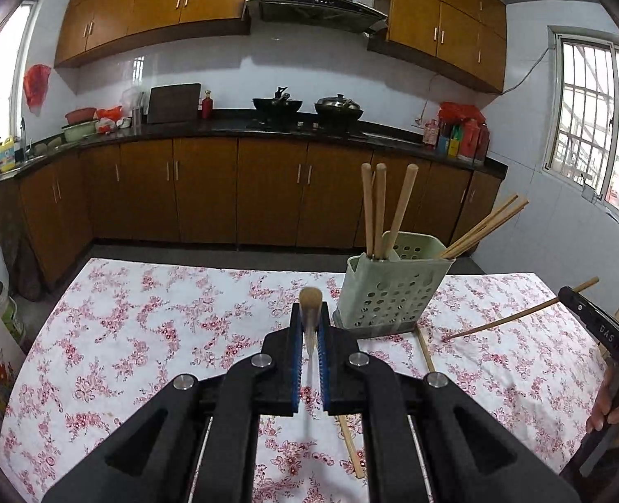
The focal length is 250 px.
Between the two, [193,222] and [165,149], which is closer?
[165,149]

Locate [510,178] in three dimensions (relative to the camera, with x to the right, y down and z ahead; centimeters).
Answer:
(152.0, -54.2, 140.4)

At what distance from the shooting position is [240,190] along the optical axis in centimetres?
135.0

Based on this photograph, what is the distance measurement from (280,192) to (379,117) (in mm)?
1039

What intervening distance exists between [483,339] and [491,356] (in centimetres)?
4.0

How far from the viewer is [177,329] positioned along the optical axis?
302 millimetres

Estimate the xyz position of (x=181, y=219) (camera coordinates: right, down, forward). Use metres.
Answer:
(-0.777, -0.190, 1.391)

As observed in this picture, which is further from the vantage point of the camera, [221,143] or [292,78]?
[292,78]

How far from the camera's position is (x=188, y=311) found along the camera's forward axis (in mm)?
330

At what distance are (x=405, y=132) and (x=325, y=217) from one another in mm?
1042

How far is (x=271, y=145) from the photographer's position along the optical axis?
123.8cm

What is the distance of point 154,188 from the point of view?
1247 mm

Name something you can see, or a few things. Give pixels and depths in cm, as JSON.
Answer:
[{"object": "wooden chopstick", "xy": [310, 305], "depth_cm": 10.9}, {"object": "green holder", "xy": [387, 294], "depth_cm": 29.7}]

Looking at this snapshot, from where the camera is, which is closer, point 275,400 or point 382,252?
point 275,400

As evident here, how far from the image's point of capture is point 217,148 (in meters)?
1.20

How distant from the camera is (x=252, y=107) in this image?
61.77 inches

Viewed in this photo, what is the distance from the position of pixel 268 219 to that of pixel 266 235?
108 mm

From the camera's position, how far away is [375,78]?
1.53 meters
